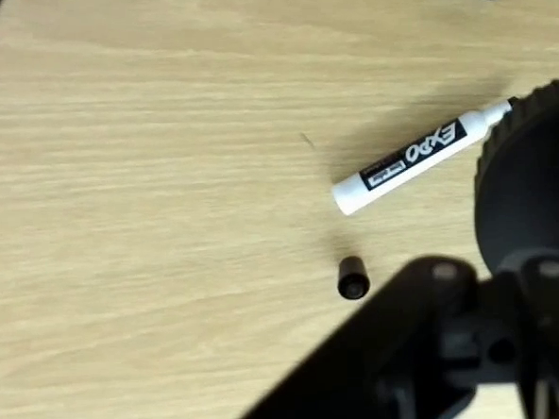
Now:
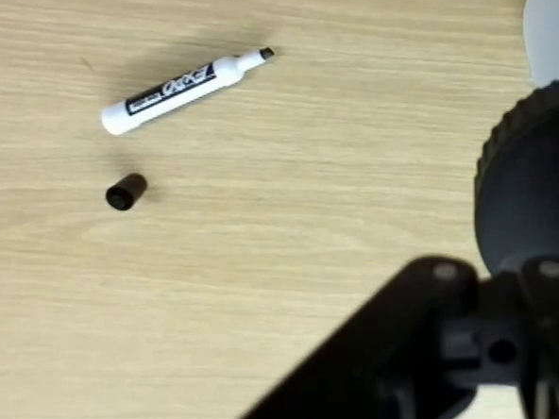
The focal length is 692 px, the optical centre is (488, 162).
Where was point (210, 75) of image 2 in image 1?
[459, 134]
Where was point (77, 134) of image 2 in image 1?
[289, 222]
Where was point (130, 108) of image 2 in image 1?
[369, 181]
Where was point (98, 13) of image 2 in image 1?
[324, 81]
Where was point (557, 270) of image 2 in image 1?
on the gripper
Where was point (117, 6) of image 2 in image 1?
[347, 70]
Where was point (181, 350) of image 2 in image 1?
out of view
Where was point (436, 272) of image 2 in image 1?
on the gripper
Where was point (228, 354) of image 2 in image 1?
out of view
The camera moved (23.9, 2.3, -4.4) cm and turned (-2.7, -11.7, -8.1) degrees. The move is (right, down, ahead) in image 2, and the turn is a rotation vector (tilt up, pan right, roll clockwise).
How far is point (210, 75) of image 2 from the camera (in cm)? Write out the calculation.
Same point in image 1: (459, 134)
Lens distortion: small
With the camera's turn undone = (459, 134) rotated by (2.7, 11.7, 8.1) degrees = (608, 107)
Disparity in x = 608 − 210 = 398 px
Pixels from centre = 608 − 488 = 120 px
Depth = (focal length × move right − pixels from centre × move ahead) ÷ disparity = (692 × 23.9 − 120 × (-4.4)) ÷ 398 = (16538.8 − (-528)) ÷ 398 = 17066.8 ÷ 398 = 42.9 cm
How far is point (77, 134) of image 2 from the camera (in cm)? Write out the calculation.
Same point in image 1: (289, 222)
Lens distortion: small
With the camera's turn undone = (289, 222) rotated by (2.7, 11.7, 8.1) degrees = (431, 170)
Disparity in x = 431 − 77 = 354 px
Pixels from centre = 431 − 488 = -57 px
Depth = (focal length × move right − pixels from centre × move ahead) ÷ disparity = (692 × 23.9 − (-57) × (-4.4)) ÷ 354 = (16538.8 − 250.8) ÷ 354 = 16288 ÷ 354 = 46.0 cm
